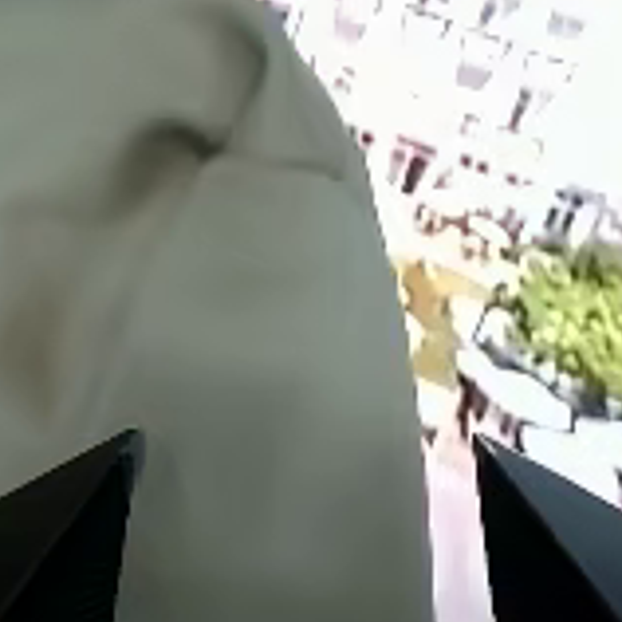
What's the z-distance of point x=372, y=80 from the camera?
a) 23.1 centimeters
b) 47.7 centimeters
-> a) 23.1 centimeters
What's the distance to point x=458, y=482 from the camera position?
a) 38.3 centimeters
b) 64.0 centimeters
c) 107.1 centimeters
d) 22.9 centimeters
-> d) 22.9 centimeters
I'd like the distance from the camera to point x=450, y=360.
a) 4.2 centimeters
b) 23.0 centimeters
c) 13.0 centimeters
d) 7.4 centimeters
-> b) 23.0 centimeters
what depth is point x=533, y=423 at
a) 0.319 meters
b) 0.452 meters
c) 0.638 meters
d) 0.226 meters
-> d) 0.226 meters
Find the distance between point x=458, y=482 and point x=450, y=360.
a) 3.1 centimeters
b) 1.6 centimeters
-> a) 3.1 centimeters
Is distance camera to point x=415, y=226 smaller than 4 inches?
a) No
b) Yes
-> a) No
